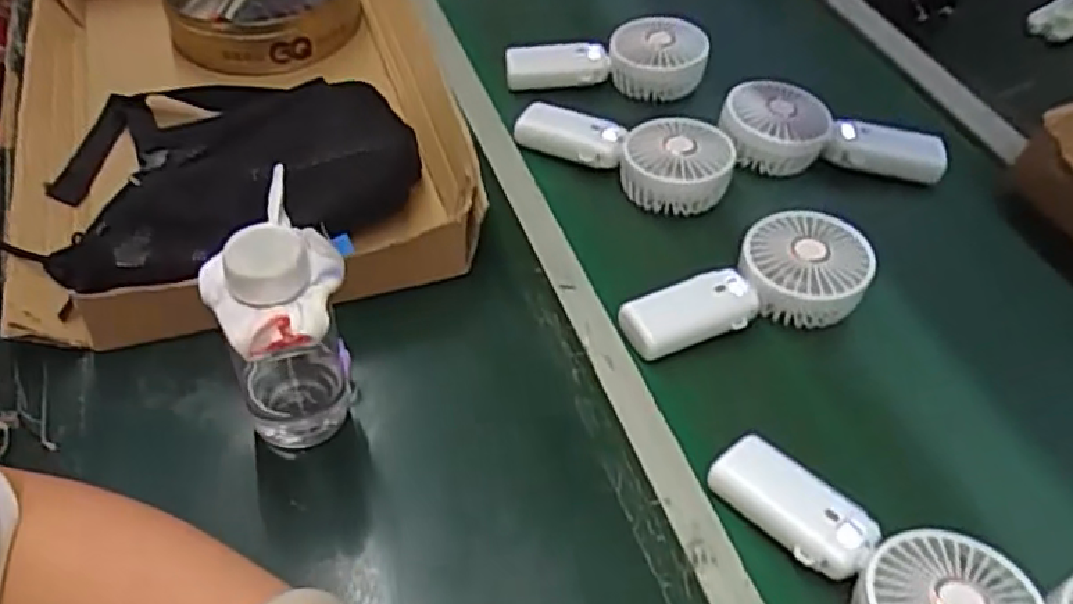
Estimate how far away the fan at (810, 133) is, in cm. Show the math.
Opposite edges: (722, 107), (941, 180)
Actual size: about 19.8 cm
Size in the image = sqrt((941 - 722)^2 + (180 - 107)^2) = 231 px
Focal length: about 830 px
Depth = focal length * actual size / size in the image = 830 * 19.8 / 231 = 71.1 cm
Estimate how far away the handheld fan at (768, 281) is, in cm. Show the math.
Opposite edges: (620, 307), (876, 257)
Actual size: about 18.8 cm
Size in the image = sqrt((876 - 620)^2 + (307 - 257)^2) = 261 px
Depth = focal length * actual size / size in the image = 830 * 18.8 / 261 = 59.8 cm
